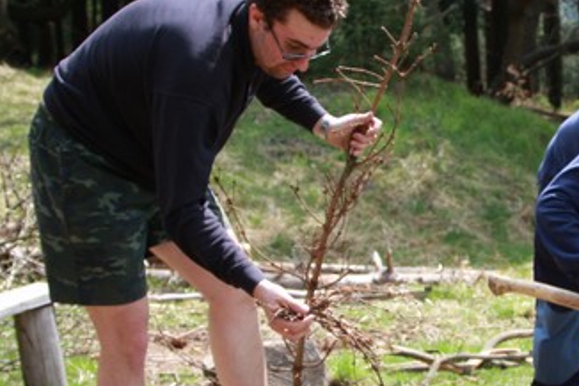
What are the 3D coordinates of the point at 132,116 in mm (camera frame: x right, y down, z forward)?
(-418, -205, 3186)

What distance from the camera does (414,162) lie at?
1165cm

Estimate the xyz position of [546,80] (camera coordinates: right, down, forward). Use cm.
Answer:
(595, -262, 2610)

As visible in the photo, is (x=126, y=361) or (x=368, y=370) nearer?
(x=126, y=361)

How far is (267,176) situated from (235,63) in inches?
314

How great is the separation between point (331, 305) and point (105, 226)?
3.09 feet

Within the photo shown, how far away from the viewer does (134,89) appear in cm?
313

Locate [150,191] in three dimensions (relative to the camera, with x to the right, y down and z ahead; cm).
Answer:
(-39, 0, 335)

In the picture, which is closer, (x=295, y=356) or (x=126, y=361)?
(x=126, y=361)

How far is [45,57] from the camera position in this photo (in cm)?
2174

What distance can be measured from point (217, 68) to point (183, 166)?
0.87ft

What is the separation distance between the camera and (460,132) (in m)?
12.7

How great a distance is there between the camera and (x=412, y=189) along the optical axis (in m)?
11.1

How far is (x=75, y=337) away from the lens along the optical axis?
253 inches

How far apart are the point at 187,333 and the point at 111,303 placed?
10.6 ft

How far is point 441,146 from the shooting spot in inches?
476

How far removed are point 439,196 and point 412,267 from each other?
208cm

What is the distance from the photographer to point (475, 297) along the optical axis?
7.67 m

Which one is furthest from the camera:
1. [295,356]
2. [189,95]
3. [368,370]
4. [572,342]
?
[368,370]

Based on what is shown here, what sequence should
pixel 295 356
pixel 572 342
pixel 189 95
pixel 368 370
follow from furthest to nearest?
pixel 368 370 > pixel 295 356 > pixel 572 342 > pixel 189 95

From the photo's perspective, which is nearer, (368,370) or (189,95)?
(189,95)

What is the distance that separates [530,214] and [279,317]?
8.35 meters

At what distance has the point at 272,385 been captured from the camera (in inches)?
205
